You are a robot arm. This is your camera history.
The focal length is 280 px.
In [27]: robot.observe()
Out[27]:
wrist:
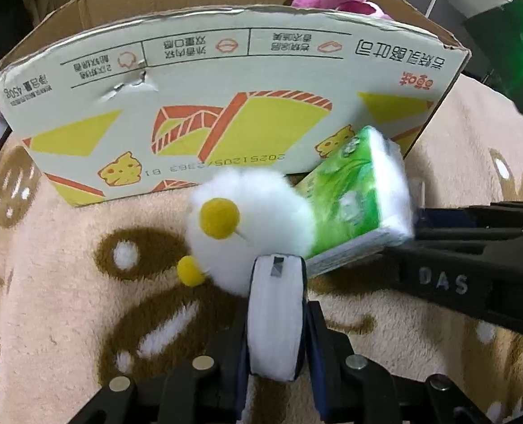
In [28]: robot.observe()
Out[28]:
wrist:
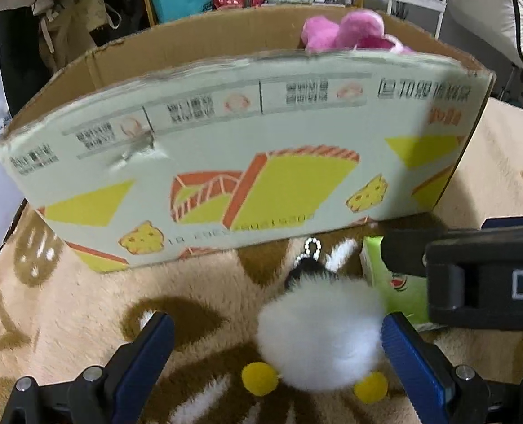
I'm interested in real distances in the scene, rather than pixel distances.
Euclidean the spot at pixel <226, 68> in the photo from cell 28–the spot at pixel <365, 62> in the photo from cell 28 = 1.9 inches
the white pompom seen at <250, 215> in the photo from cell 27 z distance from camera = 4.2 inches
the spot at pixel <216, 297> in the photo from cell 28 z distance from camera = 5.9 inches
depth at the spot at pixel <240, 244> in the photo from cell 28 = 6.4 inches
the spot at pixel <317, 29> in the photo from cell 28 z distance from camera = 6.6 inches
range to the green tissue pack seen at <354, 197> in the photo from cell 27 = 4.4 inches
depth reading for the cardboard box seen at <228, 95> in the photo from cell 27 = 4.6 inches
